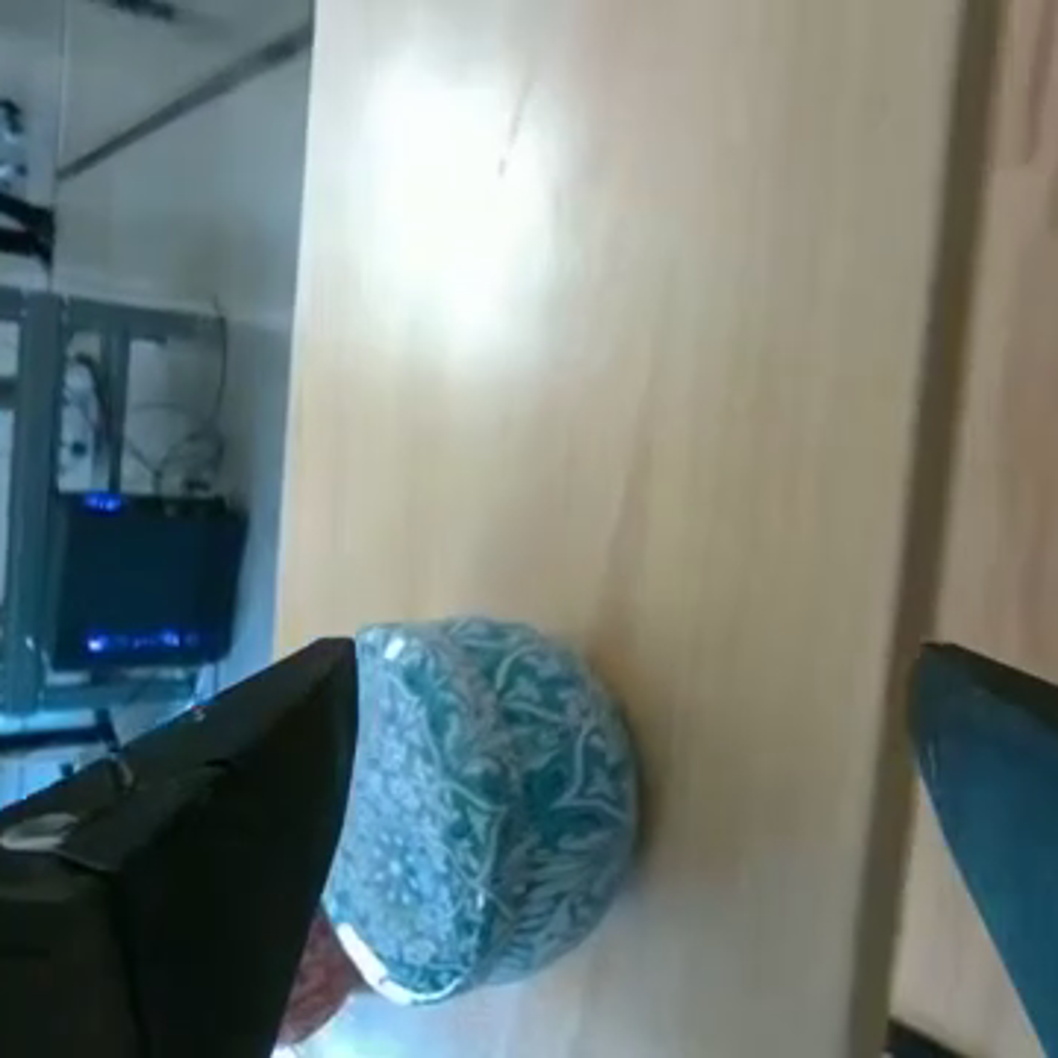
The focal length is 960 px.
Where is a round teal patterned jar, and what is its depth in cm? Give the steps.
Pixel: (480, 800)
Endpoints: (465, 992), (511, 625)
Apparent size = √((511 - 465)² + (992 - 625)²) = 370 px
Actual size ≈ 5.5 cm
Distance from the camera = focal length · actual size / apparent size = 960 · 5.5 / 370 = 14.3 cm
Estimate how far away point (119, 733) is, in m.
3.119
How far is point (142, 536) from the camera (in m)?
2.578
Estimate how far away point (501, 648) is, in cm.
14.9
